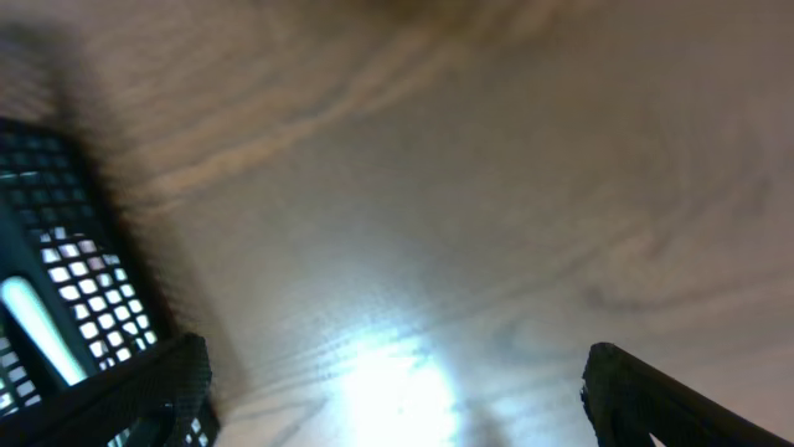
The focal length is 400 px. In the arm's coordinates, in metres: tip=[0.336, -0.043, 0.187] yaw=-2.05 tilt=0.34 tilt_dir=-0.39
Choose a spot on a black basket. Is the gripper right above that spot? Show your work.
Black basket: pixel (70, 252)
Going straight down, the gripper lands at: (403, 245)
Error right in the image: about -0.203 m
Error up in the image: about 0.002 m
Image right, in the arm's axes = (cos(yaw), sin(yaw)) = (cos(-2.05), sin(-2.05)) = (-0.461, -0.887)
Image up, in the arm's axes = (-sin(yaw), cos(yaw)) = (0.887, -0.461)
Move = error right * image right + error up * image up = -0.203 * (-0.461, -0.887) + 0.002 * (0.887, -0.461) = (0.095, 0.179) m
New position = tip + move = (0.336, -0.043) + (0.095, 0.179) = (0.431, 0.136) m
Length of the move = sqrt(0.095^2 + 0.179^2) = 0.203 m
Lined up (within 0.02 m)? 0.203 >= 0.02, so no
